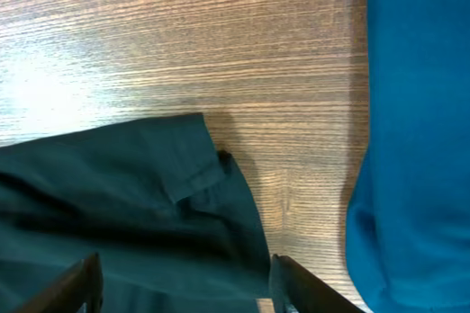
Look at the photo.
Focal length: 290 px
How far in the gripper's pointing direction does the black garment at [126, 192] lie beyond the fingertips? Measure in centimetres.
Answer: 11.7 cm
which way to nudge the arm for the black garment at [126, 192], left or right
Answer: left
Can you tell how far the dark blue garment at [414, 244] is from the camera? Measure in centimetres.
Answer: 16.3 cm
In this picture, the dark blue garment at [414, 244] is left of the gripper or right?
Answer: right
